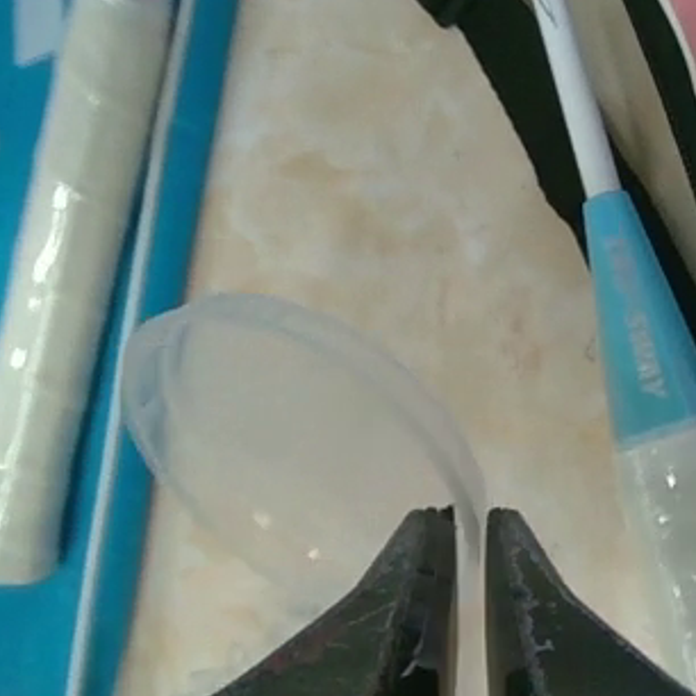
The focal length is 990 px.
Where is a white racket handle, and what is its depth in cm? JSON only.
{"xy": [12, 496], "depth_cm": 26.4}
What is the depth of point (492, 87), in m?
0.222
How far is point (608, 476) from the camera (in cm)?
21.5
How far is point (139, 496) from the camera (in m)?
0.271
